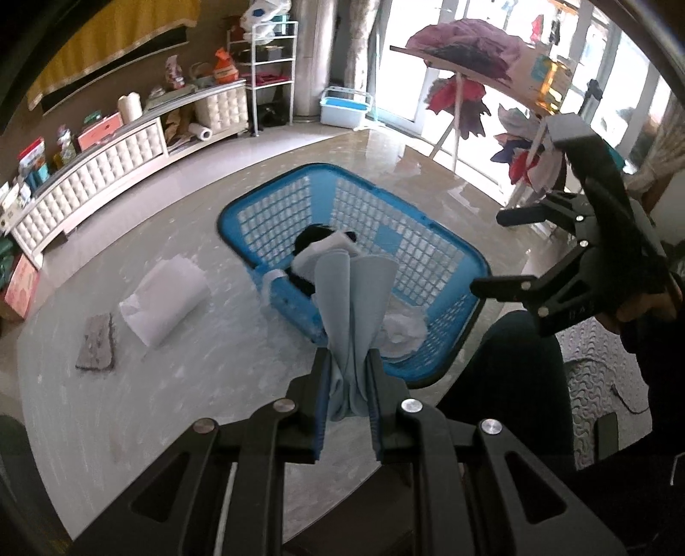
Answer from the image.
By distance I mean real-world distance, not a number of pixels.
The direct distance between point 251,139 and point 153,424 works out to 65.5 inches.
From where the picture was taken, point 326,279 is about 4.7 inches away.
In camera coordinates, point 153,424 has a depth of 8.5 inches.
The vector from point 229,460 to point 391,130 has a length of 81.1 inches.
